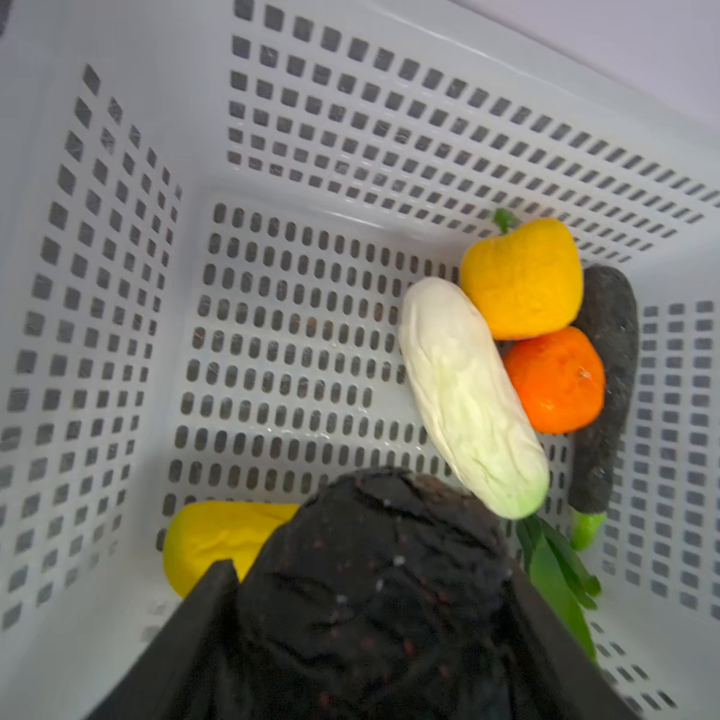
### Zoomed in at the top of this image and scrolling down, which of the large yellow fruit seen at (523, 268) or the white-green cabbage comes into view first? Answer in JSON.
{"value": "the large yellow fruit"}

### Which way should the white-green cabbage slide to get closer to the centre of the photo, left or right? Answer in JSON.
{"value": "left"}

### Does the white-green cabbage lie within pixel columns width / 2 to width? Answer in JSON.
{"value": "yes"}

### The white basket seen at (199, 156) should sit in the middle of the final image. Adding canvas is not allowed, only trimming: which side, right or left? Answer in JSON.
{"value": "right"}

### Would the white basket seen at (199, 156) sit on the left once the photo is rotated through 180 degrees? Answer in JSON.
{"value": "no"}

